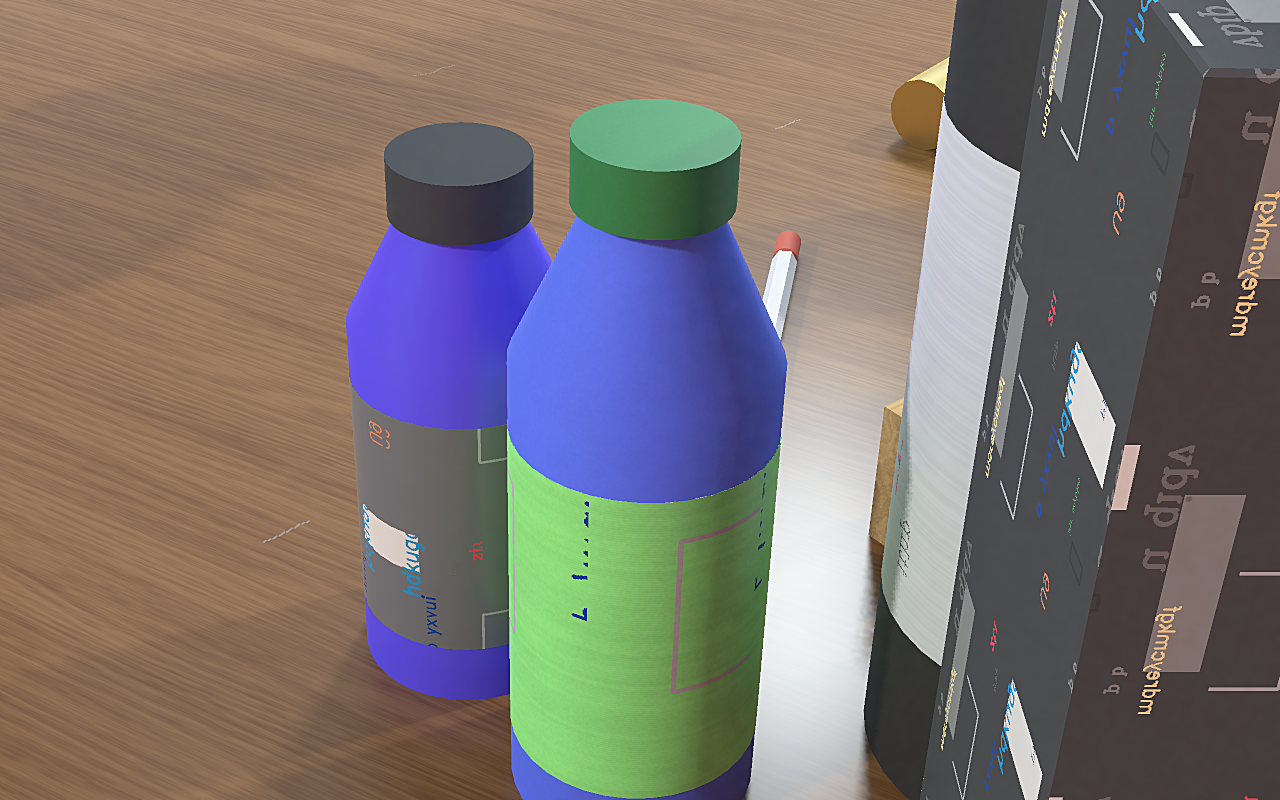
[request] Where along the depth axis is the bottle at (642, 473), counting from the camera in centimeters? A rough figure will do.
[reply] 32
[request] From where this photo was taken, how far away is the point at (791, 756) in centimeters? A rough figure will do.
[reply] 40
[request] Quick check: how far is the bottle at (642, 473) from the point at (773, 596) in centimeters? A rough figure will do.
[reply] 13
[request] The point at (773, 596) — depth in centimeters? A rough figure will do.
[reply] 44
